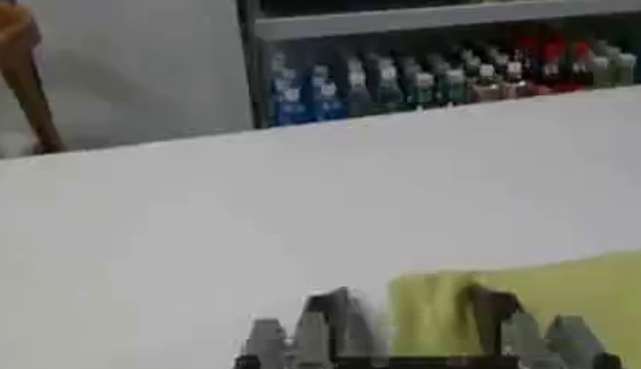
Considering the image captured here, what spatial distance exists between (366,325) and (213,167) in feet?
0.597

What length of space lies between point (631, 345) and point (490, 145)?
0.185 m

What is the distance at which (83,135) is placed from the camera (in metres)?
1.754

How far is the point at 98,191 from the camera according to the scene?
1.140 feet

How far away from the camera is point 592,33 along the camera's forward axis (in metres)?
1.369

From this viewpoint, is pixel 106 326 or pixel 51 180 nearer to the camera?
pixel 106 326

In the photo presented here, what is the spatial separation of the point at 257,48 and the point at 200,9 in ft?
2.272

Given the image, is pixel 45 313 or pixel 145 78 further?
pixel 145 78

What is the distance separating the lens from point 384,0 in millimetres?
1097

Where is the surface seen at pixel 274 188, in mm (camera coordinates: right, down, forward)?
(-27, 2, 331)

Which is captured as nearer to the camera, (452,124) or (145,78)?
(452,124)

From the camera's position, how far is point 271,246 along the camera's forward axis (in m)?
0.279

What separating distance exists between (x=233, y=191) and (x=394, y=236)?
0.109 m

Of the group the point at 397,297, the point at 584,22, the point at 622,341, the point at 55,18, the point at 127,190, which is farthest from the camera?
the point at 55,18

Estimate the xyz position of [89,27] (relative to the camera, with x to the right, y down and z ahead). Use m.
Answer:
(-0.649, -0.447, 1.604)

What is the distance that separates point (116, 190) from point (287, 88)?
2.917 ft

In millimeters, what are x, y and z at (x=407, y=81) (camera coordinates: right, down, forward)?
(201, -235, 1223)

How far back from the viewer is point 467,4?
3.625ft

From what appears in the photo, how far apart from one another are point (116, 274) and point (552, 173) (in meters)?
0.247

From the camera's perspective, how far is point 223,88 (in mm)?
1718

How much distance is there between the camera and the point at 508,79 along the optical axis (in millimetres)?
1196

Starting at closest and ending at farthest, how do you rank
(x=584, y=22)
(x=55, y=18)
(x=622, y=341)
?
(x=622, y=341)
(x=584, y=22)
(x=55, y=18)

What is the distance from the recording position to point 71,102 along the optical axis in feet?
5.579
